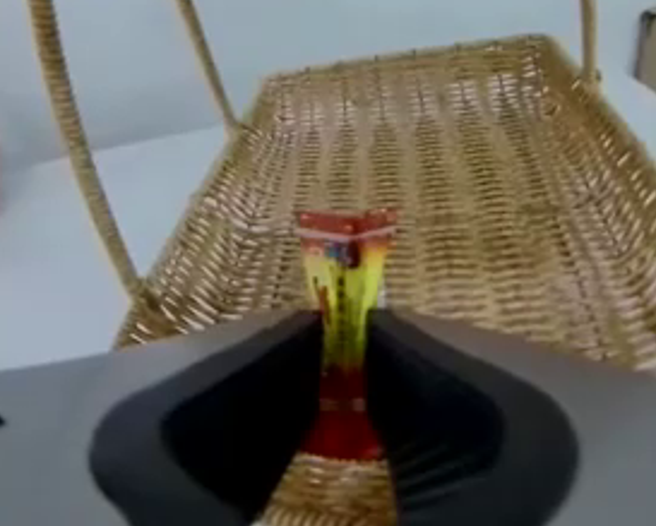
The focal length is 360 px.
- pixel (241, 327) or pixel (383, 51) nearer to camera
- Pixel (241, 327).
- Need depth of the thin red-and-yellow packet located at (344, 275) from the camera. Answer in inches.
- 4.9 inches.
- Estimate the camera's range to pixel (426, 289). Answer in inches.
- 6.5 inches.
